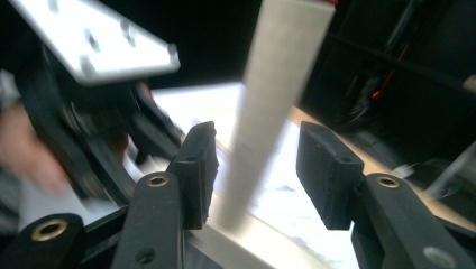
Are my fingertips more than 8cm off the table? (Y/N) Y
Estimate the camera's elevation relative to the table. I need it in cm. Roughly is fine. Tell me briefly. The camera is at 28cm.
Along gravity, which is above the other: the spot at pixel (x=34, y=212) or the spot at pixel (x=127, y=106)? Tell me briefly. The spot at pixel (x=127, y=106) is higher.
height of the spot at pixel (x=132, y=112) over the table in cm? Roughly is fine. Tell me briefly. Its height is 17cm.
